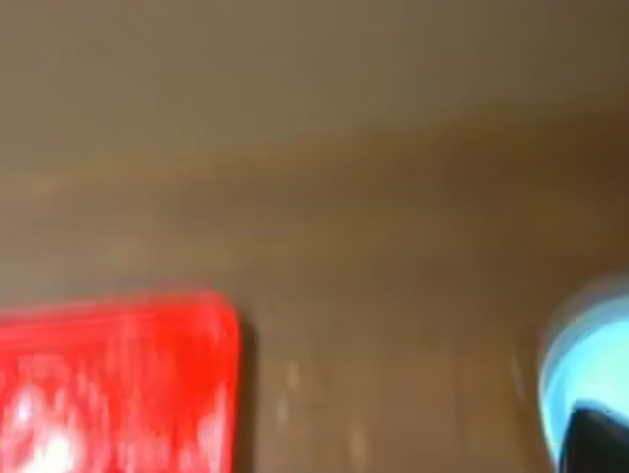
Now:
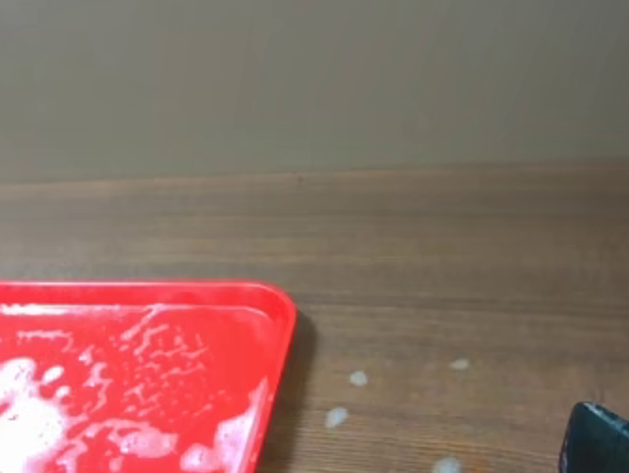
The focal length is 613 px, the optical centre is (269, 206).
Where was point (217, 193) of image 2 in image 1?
[156, 182]
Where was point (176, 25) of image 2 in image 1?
[92, 39]
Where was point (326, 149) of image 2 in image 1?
[247, 131]
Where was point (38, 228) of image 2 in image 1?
[2, 238]
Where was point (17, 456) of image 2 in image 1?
out of view
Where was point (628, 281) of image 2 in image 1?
[488, 264]
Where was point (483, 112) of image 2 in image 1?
[379, 93]
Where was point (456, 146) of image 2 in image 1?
[360, 120]
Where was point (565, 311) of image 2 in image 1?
[441, 299]
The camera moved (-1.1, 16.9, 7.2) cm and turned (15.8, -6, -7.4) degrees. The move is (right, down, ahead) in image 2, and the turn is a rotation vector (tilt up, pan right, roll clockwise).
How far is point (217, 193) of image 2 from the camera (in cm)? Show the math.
Same point in image 1: (156, 182)
Lens distortion: small
Corrected for the turn = (156, 182) rotated by (-15.8, 6, 7.4) degrees = (213, 342)
Shift in y = 342 − 193 = 149 px
Pixels from centre = 342 − 206 = 136 px
Depth = (focal length × move down − pixels from centre × move ahead) / shift = (613 × 16.9 − 136 × 7.2) / 149 = (10359.7 − 979.2) / 149 = 9380.5 / 149 = 63.0 cm
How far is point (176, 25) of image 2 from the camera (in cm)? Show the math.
Same point in image 1: (92, 39)
Lens distortion: small
Corrected for the turn = (92, 39) rotated by (-15.8, 6, 7.4) degrees = (176, 198)
Shift in y = 198 − 25 = 173 px
Pixels from centre = 198 − 206 = -8 px
Depth = (focal length × move down − pixels from centre × move ahead) / shift = (613 × 16.9 − (-8) × 7.2) / 173 = (10359.7 − (-57.6)) / 173 = 10417.3 / 173 = 60.2 cm
